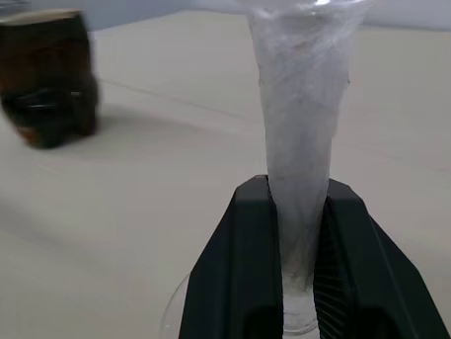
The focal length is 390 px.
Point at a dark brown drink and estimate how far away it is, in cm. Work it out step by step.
Location: (37, 55)
Edge pixels: (27, 16), (52, 146)
Size in the image = √((52 - 27)² + (146 - 16)²) = 132 px
Physical size ≈ 9.5 cm
Distance from the camera = focal length · physical size / size in the image = 390 · 9.5 / 132 = 28.1 cm
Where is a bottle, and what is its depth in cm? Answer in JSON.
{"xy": [26, 17], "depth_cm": 25.5}
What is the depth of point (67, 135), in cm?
32.1
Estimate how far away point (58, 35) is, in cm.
26.9
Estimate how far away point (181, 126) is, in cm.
32.5
